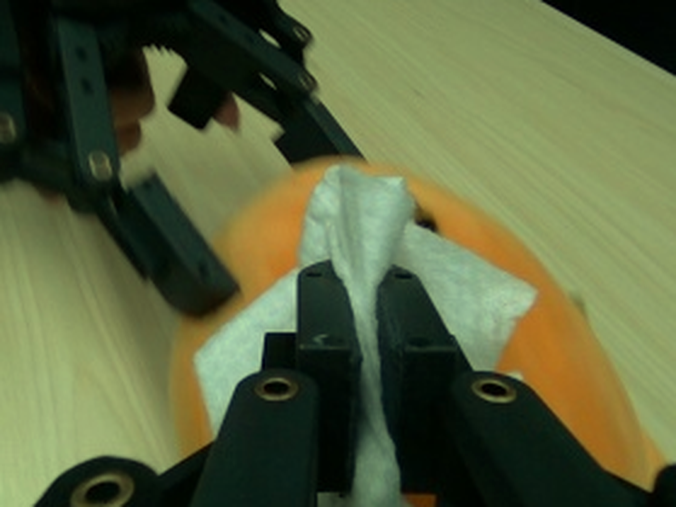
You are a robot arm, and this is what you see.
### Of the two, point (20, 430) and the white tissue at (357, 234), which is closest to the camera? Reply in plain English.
The white tissue at (357, 234) is closest.

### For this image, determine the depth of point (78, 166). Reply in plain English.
I'd estimate 126 millimetres.

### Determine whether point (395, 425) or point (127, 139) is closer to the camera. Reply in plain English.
It looks like point (395, 425) is nearer.

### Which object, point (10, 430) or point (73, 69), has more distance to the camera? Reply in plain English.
Point (10, 430).

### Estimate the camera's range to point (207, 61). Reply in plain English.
176 millimetres.

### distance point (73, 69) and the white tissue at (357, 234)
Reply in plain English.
Just about 92 millimetres.

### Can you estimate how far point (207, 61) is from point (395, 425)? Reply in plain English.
Roughly 145 millimetres in a straight line.

